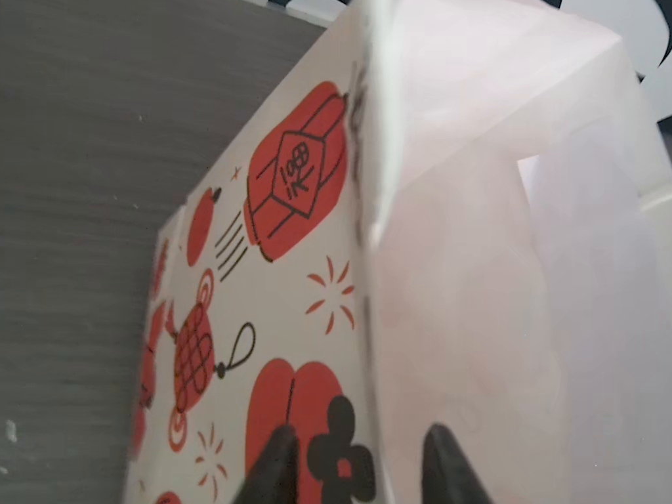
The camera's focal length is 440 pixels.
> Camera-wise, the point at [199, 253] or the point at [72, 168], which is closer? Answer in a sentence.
Depth-wise, of the point at [199, 253] and the point at [72, 168], the nearer is the point at [199, 253].
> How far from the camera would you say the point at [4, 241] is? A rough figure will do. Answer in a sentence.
The point at [4, 241] has a depth from the camera of 30 cm.
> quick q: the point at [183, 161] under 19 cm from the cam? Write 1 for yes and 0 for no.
0
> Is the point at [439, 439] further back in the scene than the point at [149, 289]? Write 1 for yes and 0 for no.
0
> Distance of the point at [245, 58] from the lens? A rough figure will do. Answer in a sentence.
From the viewpoint of this photo, the point at [245, 58] is 41 cm away.
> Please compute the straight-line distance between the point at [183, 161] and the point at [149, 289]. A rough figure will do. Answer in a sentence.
The real-world distance between the point at [183, 161] and the point at [149, 289] is approximately 10 cm.
